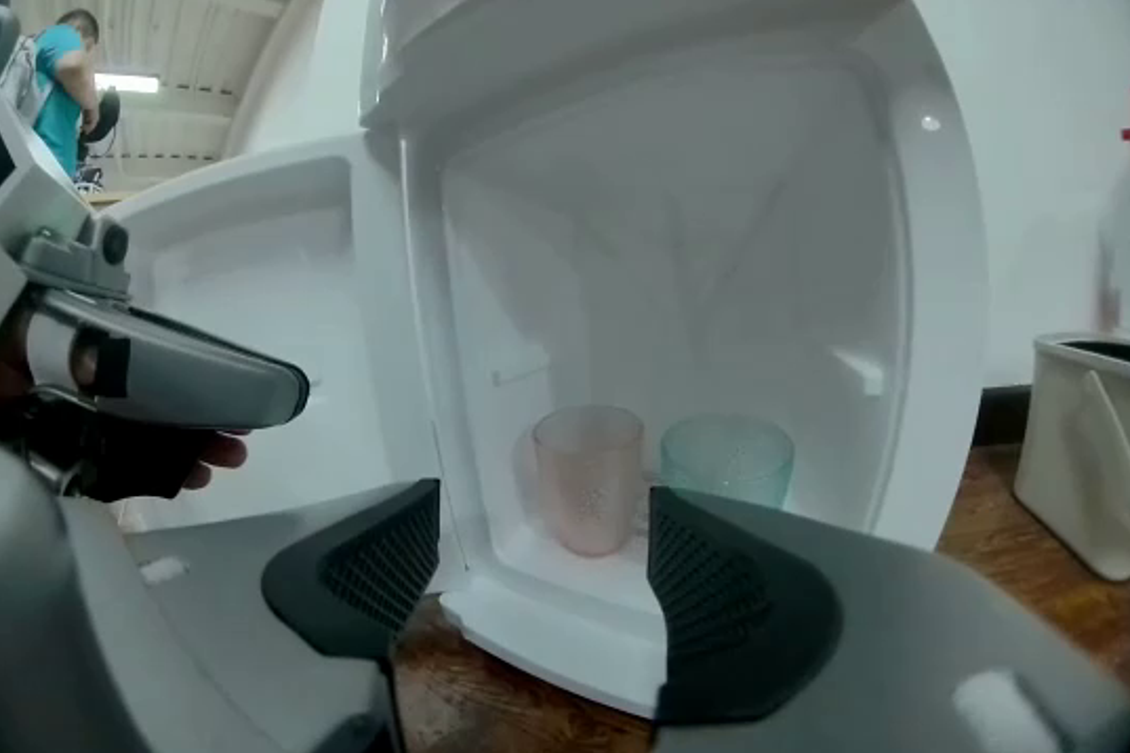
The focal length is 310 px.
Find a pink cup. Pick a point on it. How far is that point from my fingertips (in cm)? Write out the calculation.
Where the fingertips would meet: pixel (527, 485), depth: about 10.7 cm
Pink cup: pixel (588, 476), depth: about 19.4 cm
Forward = object depth - fingertip depth = 19.4 - 10.7 = 8.7 cm
Right of the fingertips: about 3.4 cm
Down from the fingertips: about 3.8 cm
Distance = sqrt(forward^2 + right^2 + down^2) = sqrt(8.7^2 + 3.4^2 + 3.8^2) = 10.1 cm
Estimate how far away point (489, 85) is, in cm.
14.2
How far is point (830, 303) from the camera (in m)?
0.205
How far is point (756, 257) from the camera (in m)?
0.236
